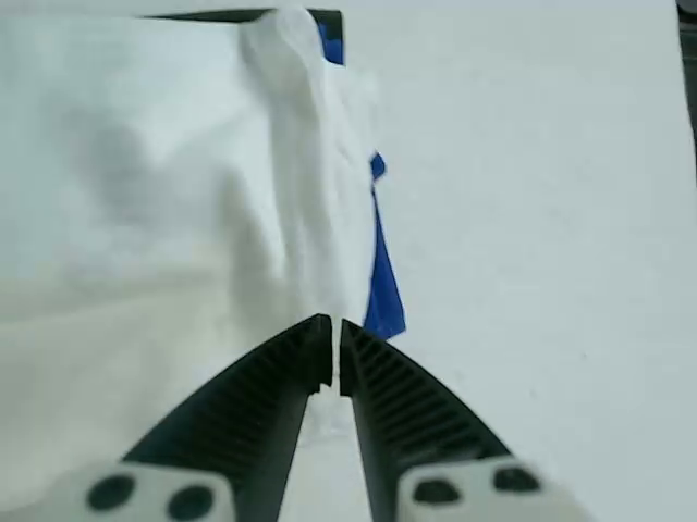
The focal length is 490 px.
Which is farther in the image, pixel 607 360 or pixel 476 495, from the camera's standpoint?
pixel 607 360

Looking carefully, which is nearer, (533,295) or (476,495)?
(476,495)

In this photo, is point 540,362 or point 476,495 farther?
point 540,362

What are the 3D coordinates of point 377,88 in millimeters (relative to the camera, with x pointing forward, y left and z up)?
(260, -9, 92)

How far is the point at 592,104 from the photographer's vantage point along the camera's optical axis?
11.78 inches

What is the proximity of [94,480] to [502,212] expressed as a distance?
0.244 m

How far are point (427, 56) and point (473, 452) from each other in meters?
0.236

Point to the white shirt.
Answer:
(141, 218)

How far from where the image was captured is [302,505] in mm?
239

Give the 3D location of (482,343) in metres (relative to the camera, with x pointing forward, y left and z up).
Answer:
(0.270, -0.068, -0.045)

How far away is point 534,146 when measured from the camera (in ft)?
0.938

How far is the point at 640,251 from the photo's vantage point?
30.4 cm

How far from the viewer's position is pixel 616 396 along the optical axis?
0.293m

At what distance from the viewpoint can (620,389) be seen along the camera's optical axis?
294 millimetres

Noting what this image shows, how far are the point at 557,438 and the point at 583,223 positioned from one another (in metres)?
0.126

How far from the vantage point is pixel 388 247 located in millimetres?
258

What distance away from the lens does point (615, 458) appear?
29.0 cm
